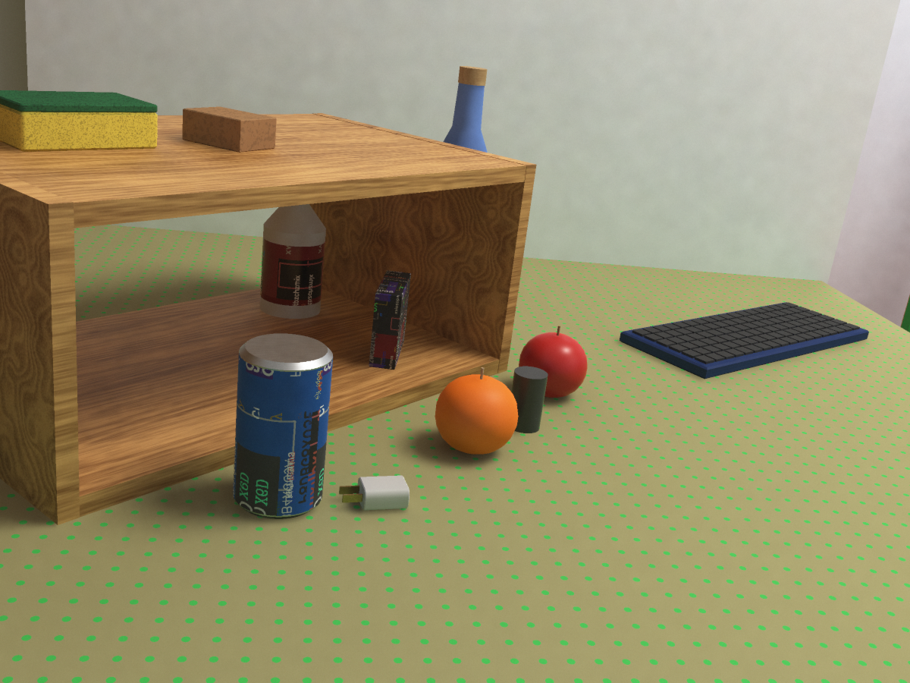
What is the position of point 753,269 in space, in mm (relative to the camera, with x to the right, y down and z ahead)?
(491, -118, 1563)

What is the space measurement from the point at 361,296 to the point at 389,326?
8.14 inches

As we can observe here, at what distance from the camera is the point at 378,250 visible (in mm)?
1094

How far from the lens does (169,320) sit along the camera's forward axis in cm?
100.3

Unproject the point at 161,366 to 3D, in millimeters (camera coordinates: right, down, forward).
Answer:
(-273, 23, 887)

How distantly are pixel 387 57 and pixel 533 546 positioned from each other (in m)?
0.888

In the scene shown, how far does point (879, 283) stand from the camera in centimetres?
358.1

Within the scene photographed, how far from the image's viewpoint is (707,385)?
1054mm

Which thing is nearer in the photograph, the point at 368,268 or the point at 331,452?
the point at 331,452

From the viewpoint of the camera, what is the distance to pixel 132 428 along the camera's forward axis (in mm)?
762

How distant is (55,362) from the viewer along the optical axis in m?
0.611

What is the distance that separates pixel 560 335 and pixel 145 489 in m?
0.436

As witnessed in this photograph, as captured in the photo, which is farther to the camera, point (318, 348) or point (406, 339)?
point (406, 339)

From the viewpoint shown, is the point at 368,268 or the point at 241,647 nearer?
the point at 241,647

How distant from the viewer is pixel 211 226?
1.419 metres

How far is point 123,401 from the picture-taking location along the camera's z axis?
80.6 cm

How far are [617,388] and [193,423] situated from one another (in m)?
0.452
